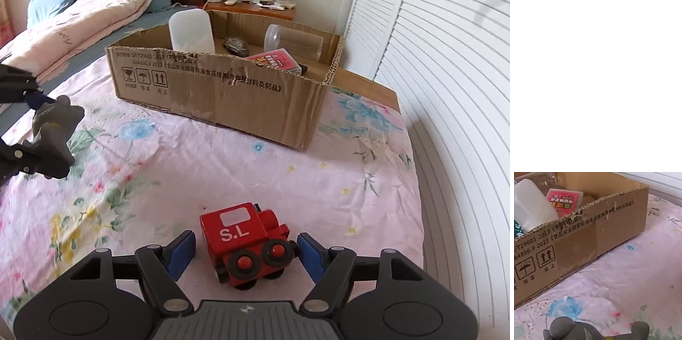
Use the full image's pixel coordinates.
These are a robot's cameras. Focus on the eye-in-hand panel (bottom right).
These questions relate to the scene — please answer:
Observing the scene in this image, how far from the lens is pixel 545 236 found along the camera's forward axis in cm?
20.9

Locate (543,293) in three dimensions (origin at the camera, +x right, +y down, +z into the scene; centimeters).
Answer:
(-6.0, 4.1, 24.1)

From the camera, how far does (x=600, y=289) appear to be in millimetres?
246

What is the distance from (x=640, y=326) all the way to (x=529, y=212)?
0.155 m

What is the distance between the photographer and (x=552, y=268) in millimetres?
235

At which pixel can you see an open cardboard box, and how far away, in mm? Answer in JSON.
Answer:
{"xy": [544, 256], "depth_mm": 219}

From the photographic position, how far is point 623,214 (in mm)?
274

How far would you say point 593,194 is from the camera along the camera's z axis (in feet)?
1.271

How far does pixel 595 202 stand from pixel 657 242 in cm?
12.5

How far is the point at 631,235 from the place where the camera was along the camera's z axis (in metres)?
0.309

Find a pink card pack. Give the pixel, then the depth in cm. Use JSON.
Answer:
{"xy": [564, 201], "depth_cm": 33.0}

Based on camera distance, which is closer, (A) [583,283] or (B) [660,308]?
(B) [660,308]

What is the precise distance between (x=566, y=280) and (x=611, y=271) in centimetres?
5.4

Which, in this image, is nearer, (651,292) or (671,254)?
(651,292)

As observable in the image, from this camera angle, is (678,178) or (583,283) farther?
(678,178)

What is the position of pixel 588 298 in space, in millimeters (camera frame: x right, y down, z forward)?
(-10, 45, 236)

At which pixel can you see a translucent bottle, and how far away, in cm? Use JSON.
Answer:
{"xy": [514, 217], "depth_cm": 21.5}

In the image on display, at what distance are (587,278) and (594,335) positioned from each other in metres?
0.139

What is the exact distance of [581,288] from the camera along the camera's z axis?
24.6cm

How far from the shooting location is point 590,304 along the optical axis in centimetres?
23.0
